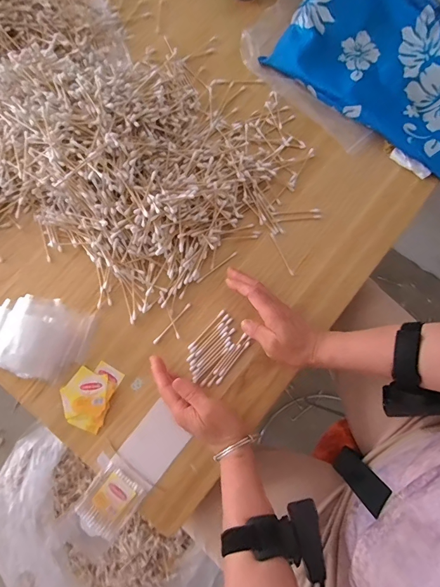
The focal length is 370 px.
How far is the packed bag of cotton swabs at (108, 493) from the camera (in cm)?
45.0
